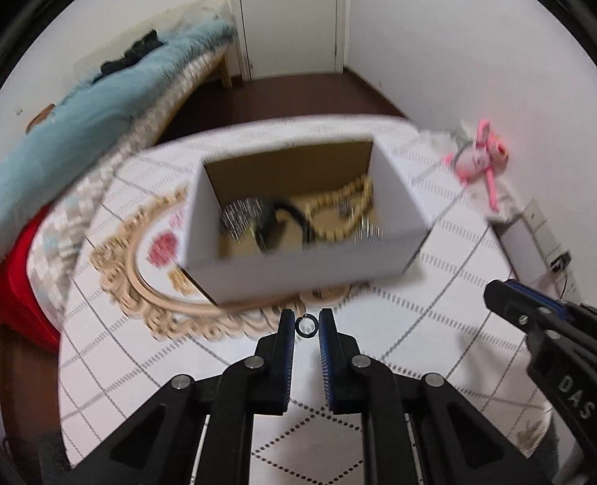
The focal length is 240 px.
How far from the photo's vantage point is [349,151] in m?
0.228

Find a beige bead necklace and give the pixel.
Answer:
(341,211)

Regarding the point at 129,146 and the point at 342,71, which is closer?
the point at 129,146

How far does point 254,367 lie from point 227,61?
2.332 meters

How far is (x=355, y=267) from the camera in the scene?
0.180m

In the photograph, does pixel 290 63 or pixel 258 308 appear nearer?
pixel 258 308

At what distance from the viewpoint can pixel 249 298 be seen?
196 millimetres

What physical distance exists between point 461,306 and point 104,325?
0.371m

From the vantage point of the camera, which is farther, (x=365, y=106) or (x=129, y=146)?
(x=365, y=106)

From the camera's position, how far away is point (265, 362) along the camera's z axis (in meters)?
0.073

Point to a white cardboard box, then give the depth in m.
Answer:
[302, 261], 0.159 m

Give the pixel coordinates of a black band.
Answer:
[290,221]

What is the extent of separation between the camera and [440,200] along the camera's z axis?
262mm

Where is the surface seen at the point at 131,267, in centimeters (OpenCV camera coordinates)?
(-19.4, 2.7, 22.7)

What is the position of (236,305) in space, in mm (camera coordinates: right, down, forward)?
(-54, 54, 200)

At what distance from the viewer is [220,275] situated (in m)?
0.158

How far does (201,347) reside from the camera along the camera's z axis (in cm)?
17.9

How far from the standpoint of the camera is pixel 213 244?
0.708ft

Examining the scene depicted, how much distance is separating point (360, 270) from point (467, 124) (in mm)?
924

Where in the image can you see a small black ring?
(307, 326)

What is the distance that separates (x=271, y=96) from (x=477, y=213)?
65.55 inches

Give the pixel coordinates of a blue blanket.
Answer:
(87, 104)
